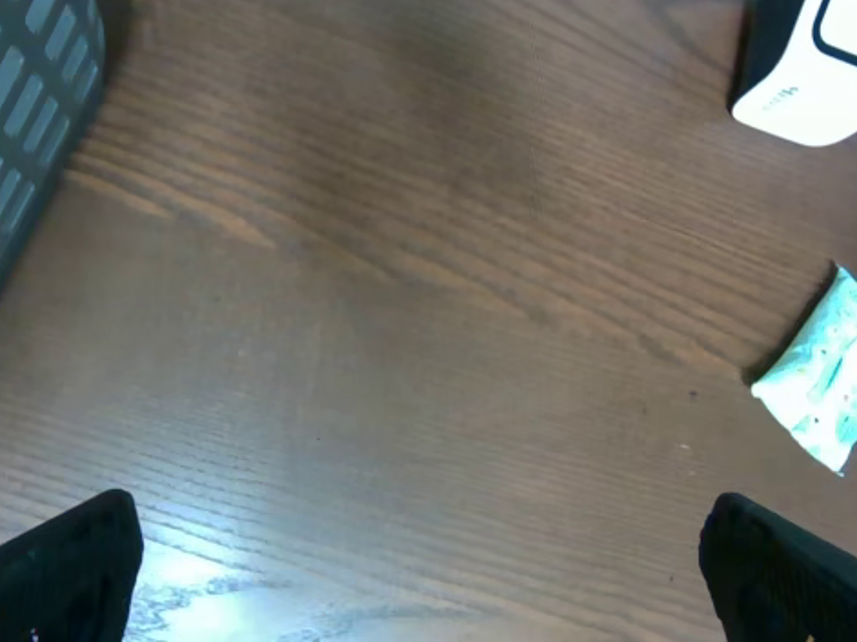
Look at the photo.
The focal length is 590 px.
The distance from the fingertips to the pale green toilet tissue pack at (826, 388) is 44.8 centimeters.
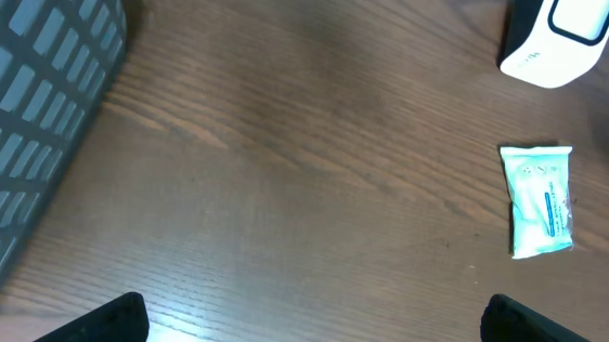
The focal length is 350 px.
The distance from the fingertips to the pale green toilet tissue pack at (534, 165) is 43.6 centimeters.
